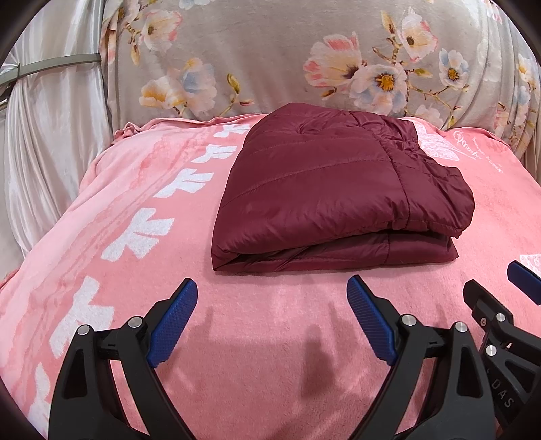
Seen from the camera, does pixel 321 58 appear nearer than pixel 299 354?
No

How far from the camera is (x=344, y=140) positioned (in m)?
0.20

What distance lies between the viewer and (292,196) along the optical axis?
0.516 ft

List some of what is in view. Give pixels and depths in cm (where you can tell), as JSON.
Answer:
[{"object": "pale satin curtain", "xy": [44, 135]}, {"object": "pink blanket", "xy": [142, 189], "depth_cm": 36.3}, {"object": "dark red quilted jacket", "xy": [338, 189], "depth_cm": 14.8}]

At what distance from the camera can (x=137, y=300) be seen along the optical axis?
16.0 centimetres

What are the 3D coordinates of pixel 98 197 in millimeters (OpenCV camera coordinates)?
(-400, -50, 356)

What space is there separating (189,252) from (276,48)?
0.57 meters

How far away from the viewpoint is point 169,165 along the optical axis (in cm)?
45.9

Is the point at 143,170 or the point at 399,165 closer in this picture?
the point at 399,165

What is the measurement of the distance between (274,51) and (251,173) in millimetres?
496

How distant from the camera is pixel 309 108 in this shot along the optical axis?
0.990ft

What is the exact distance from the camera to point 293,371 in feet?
0.35

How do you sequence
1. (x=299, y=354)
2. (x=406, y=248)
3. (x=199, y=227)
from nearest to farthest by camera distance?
(x=299, y=354) < (x=406, y=248) < (x=199, y=227)

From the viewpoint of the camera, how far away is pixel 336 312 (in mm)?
138

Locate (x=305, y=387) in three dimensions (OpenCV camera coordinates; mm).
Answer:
(22, 106, 97)

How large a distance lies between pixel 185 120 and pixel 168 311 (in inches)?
27.73

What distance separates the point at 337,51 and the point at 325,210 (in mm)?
557

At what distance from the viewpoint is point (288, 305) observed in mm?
150
